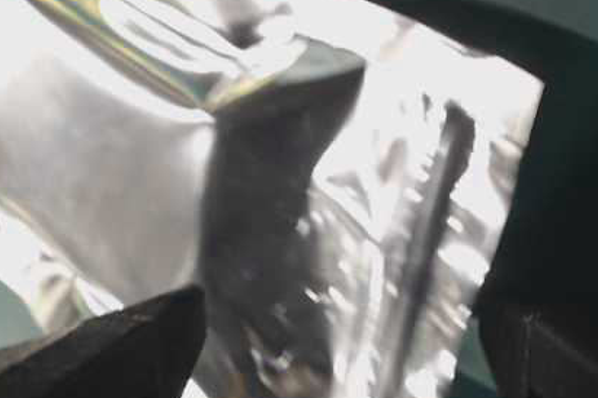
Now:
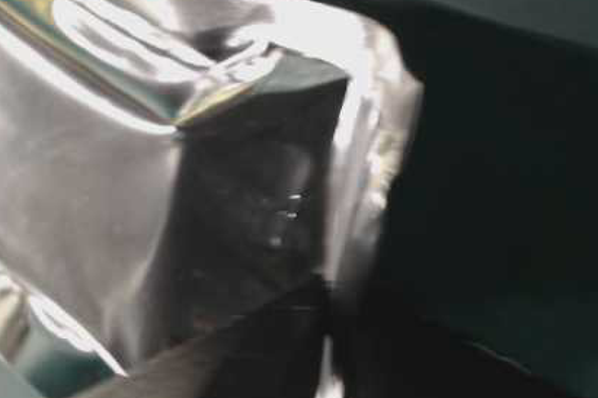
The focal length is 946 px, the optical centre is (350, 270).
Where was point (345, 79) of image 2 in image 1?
[362, 66]
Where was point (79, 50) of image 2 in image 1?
[124, 43]
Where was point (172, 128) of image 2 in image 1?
[205, 114]
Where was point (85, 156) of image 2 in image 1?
[130, 143]
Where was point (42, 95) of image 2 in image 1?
[91, 88]
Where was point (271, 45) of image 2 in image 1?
[295, 34]
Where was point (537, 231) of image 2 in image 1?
[537, 200]
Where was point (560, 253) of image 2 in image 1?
[558, 219]
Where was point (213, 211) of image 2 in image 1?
[246, 190]
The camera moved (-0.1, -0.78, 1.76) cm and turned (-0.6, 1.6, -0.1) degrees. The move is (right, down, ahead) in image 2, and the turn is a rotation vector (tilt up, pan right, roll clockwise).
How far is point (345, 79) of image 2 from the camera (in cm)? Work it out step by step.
Match in image 1: (362, 66)
Lens distortion: small
With the camera's turn undone = (362, 66) rotated by (0.6, -1.6, 0.1) degrees = (336, 56)
Disparity in y = 56 - 79 = -23 px
Pixels from centre = 56 - 270 = -214 px
Depth = (focal length * move down - pixels from centre * move ahead) / disparity = (946 * (-0.78) - (-214) * 1.76) / (-23) = (-737.88 - (-376.64)) / (-23) = -361.24 / (-23) = 15.7 cm
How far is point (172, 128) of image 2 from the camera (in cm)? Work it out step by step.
Match in image 1: (205, 114)
Lens distortion: small
With the camera's turn undone = (205, 114) rotated by (0.6, -1.6, 0.1) degrees = (178, 103)
Disparity in y = 103 - 128 = -25 px
Pixels from centre = 103 - 270 = -167 px
Depth = (focal length * move down - pixels from centre * move ahead) / disparity = (946 * (-0.78) - (-167) * 1.76) / (-25) = (-737.88 - (-293.92)) / (-25) = -443.96 / (-25) = 17.8 cm
